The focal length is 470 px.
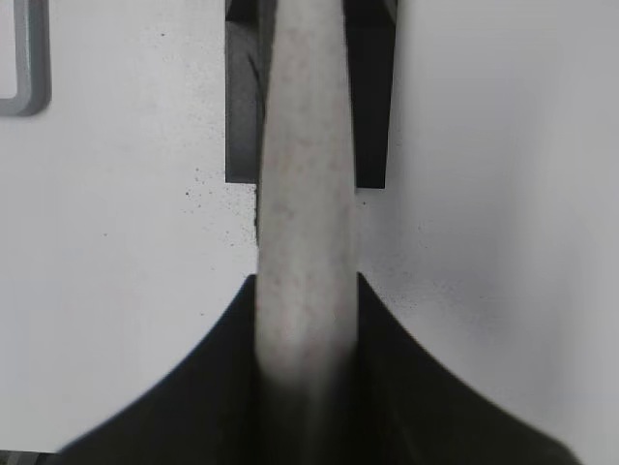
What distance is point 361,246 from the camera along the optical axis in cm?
24.2

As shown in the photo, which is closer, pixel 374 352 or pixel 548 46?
pixel 374 352

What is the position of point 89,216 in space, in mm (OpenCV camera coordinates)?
(-112, 1, 241)

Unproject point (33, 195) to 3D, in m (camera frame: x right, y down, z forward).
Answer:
(-0.139, -0.010, 0.238)

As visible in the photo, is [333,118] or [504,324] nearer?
[333,118]

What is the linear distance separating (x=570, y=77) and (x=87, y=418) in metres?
0.305

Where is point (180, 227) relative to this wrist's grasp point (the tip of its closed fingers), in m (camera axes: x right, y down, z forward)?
(-0.065, -0.019, 0.120)

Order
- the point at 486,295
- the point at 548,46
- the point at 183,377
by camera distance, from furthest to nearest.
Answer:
the point at 486,295 > the point at 548,46 > the point at 183,377

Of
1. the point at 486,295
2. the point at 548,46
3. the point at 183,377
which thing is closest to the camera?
the point at 183,377

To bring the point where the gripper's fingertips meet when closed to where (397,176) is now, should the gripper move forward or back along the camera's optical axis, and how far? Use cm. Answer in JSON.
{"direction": "forward", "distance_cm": 11.2}

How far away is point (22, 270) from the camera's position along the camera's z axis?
247 millimetres

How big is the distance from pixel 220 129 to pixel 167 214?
0.051 metres

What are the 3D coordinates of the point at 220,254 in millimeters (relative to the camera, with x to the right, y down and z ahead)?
(-47, 20, 244)

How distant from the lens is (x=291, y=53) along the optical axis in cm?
7.9

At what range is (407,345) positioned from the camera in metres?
0.085

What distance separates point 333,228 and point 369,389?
0.027 m

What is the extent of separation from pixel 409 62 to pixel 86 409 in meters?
0.251

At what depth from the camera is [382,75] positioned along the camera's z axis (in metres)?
0.219

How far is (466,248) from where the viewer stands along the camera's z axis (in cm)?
24.1

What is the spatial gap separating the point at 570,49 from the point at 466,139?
6.0 cm

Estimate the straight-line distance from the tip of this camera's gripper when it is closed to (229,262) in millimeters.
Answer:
130

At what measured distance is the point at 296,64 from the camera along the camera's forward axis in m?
0.079

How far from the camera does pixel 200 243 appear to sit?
0.243 meters

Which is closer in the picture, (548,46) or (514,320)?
(548,46)

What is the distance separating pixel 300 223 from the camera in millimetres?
77

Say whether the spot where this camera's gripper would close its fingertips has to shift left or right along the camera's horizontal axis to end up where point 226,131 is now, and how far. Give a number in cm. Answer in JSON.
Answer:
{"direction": "left", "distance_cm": 3.9}

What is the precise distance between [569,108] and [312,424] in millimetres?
207
